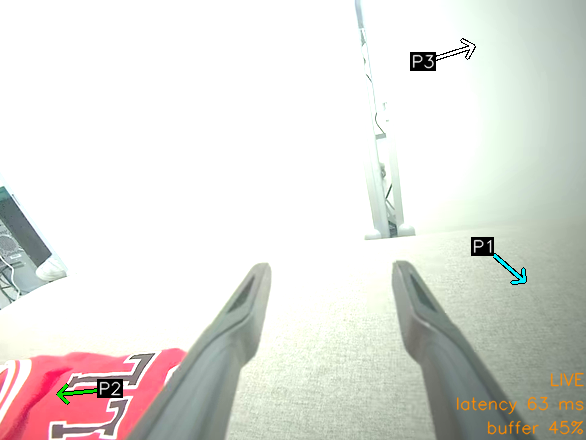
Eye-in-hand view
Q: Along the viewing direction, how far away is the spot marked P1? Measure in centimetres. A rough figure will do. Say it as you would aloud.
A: Twenty-four centimetres
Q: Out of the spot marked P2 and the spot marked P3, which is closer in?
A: The spot marked P2
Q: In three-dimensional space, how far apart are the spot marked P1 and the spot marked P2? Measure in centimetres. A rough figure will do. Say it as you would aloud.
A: Thirty-eight centimetres
